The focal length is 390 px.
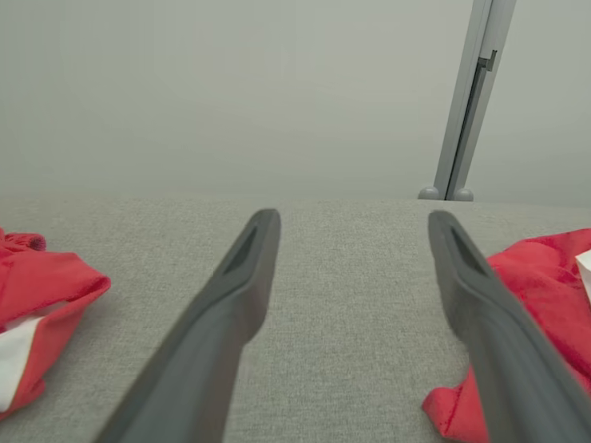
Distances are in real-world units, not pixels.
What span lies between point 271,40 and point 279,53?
22mm

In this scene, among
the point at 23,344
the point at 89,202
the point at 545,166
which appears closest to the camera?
the point at 23,344

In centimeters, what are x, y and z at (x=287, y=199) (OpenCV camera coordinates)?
(-0.8, -2.4, 43.4)

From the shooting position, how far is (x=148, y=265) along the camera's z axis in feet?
1.069

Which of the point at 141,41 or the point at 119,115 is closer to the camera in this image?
the point at 141,41

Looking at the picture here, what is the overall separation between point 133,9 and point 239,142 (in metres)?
0.251

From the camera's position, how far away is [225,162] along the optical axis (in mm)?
731

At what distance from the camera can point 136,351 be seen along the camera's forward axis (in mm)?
253

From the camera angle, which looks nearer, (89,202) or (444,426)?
(444,426)

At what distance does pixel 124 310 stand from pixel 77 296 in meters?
0.038

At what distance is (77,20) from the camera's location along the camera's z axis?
627mm

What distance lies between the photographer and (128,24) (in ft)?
2.043

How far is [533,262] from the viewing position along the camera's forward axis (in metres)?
0.256

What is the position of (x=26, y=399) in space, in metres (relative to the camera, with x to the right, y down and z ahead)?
(-0.129, 0.086, 0.216)

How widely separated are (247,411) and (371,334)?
0.087m

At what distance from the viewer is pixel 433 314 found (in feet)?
0.880

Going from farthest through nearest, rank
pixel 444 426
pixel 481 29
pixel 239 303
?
pixel 481 29 > pixel 444 426 > pixel 239 303

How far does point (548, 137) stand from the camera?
657mm

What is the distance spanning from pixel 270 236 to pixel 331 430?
154mm

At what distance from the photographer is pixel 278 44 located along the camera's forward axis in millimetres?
617

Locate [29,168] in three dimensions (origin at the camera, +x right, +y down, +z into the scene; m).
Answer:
(-0.468, -0.096, 0.770)

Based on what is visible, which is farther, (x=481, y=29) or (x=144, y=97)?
(x=144, y=97)

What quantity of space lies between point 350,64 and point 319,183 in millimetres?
223
